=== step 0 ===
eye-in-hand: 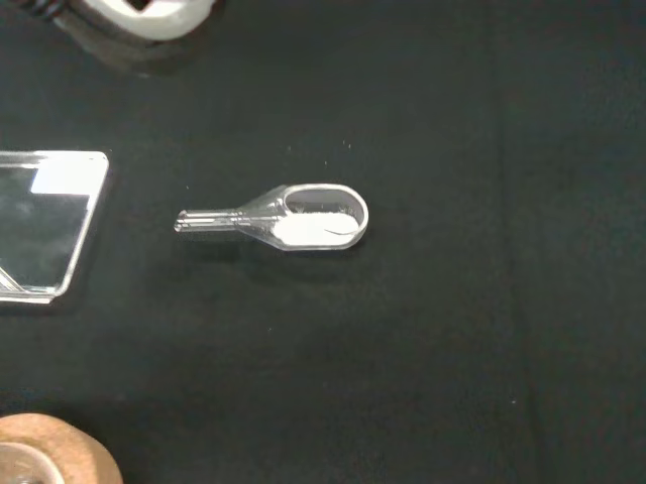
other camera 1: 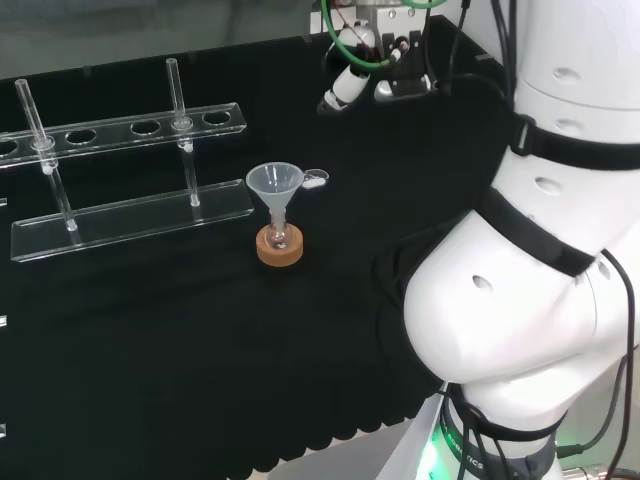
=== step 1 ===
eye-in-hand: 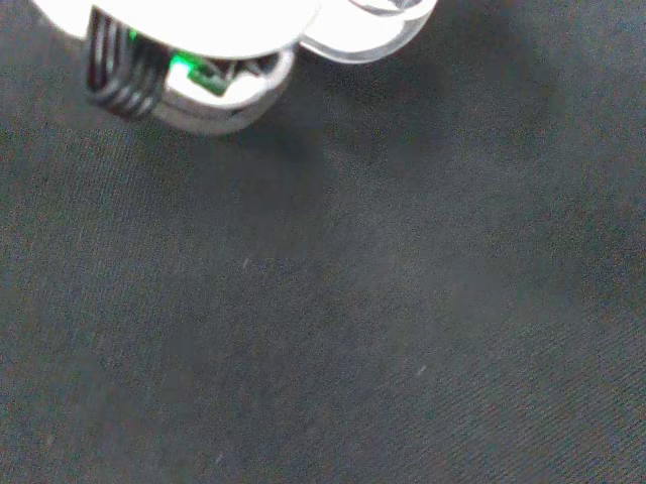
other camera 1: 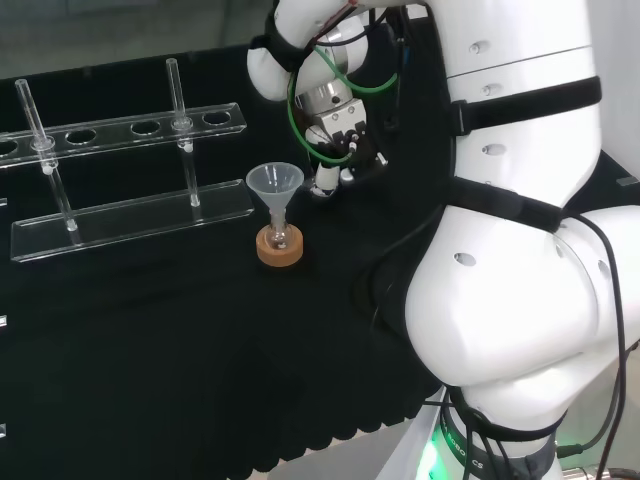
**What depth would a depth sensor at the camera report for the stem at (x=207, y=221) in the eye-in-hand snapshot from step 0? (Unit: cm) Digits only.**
34.0

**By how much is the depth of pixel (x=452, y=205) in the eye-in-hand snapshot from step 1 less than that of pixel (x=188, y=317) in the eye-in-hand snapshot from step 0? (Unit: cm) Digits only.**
19.3

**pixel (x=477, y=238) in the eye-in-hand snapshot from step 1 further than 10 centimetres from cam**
yes

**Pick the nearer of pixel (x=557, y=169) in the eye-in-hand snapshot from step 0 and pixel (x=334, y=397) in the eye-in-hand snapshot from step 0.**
pixel (x=334, y=397) in the eye-in-hand snapshot from step 0

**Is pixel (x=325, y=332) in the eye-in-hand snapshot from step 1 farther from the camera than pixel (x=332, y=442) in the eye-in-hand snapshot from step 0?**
no

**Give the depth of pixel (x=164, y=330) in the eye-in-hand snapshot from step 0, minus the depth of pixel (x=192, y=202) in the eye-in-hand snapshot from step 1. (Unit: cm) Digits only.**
20.0

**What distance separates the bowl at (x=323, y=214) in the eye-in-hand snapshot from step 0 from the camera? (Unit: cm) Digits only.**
33.7

